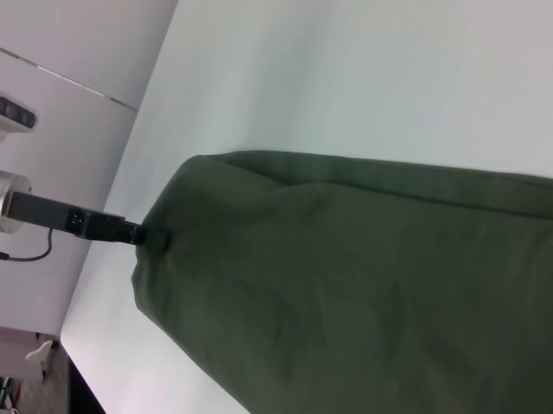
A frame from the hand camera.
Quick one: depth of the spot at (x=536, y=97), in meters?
0.299 meters

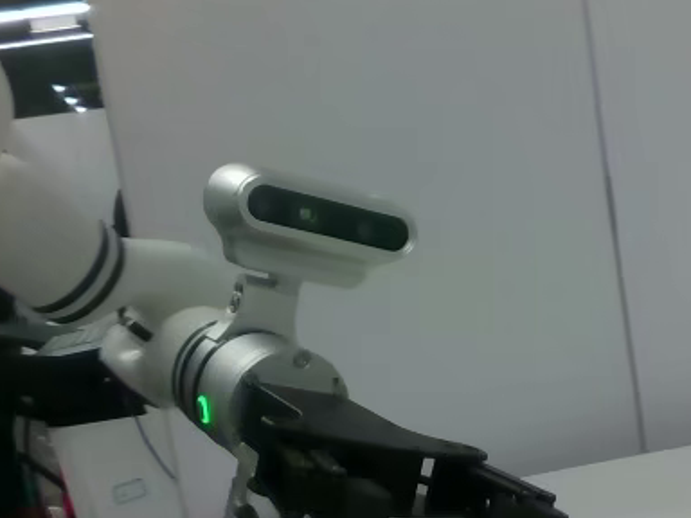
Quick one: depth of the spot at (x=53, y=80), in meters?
4.217 meters

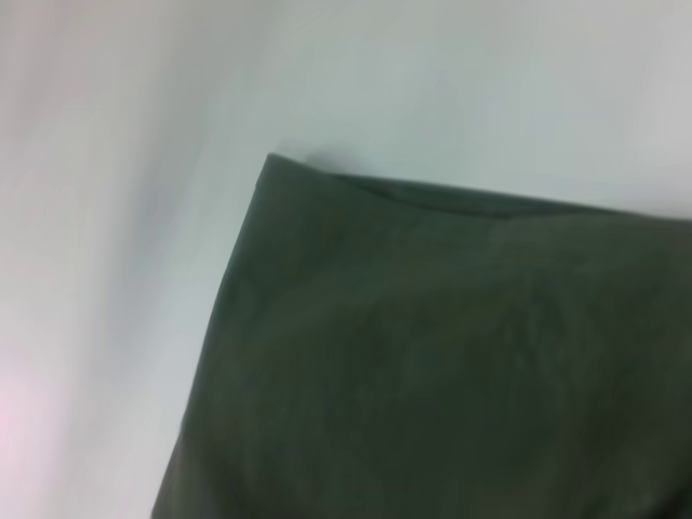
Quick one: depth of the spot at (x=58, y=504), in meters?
0.411 meters

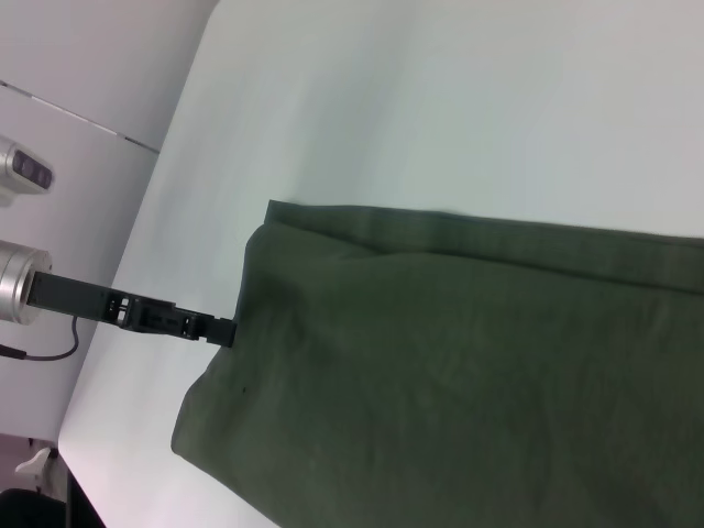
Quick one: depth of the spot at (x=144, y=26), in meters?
0.889 meters

